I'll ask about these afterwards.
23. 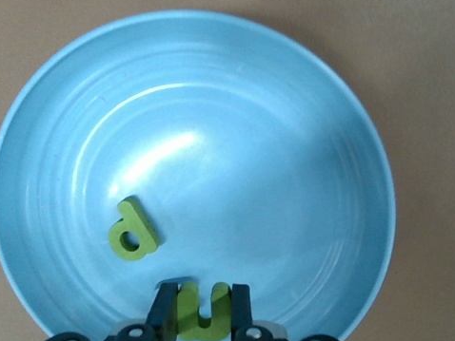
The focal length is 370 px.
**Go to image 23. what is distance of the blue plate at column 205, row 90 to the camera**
I'd estimate 7.3in.

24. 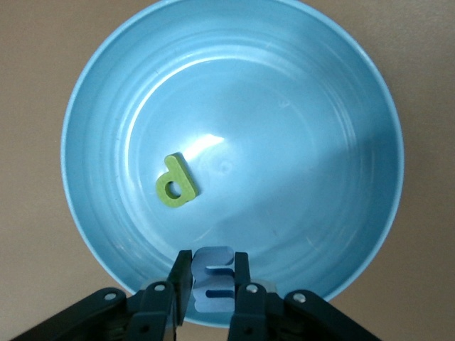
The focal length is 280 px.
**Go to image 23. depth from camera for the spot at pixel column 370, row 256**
It's roughly 7.1in from the lens.

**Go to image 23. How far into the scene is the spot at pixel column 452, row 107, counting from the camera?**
Its depth is about 7.3in.

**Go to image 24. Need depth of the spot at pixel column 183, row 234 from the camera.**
Its depth is about 7.5in.

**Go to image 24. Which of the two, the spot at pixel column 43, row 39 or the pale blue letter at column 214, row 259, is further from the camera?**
The spot at pixel column 43, row 39 is the more distant one.

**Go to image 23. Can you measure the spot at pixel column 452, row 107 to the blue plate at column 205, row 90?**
Around 4.9in, point to point.

